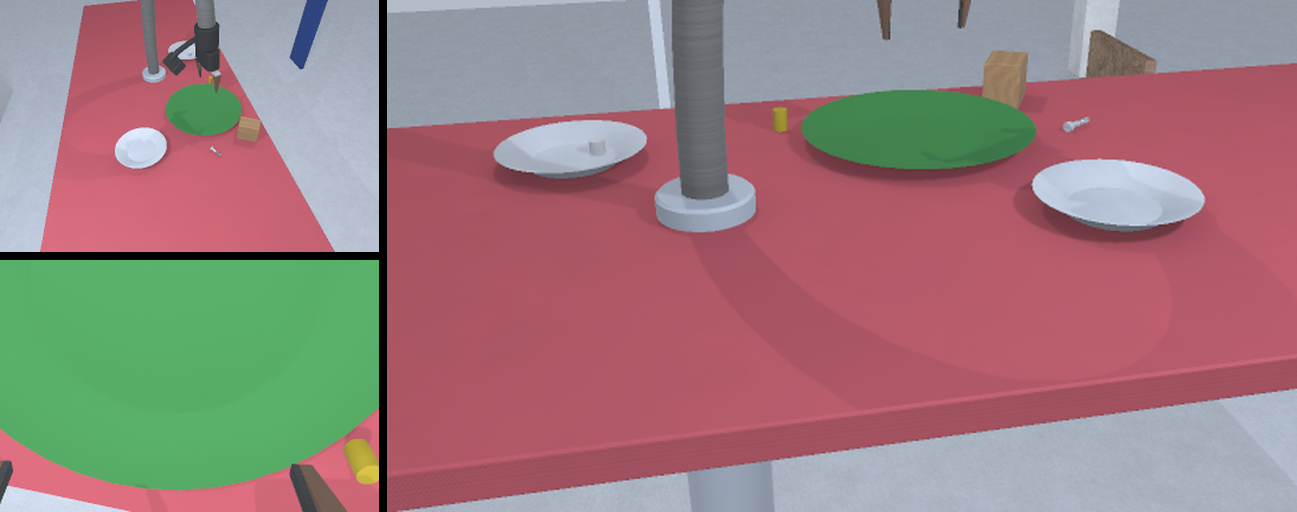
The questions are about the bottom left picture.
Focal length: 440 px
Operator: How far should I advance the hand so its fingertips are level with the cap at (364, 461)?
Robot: 9.4 cm
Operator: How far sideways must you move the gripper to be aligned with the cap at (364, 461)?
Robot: right: 12.3 cm
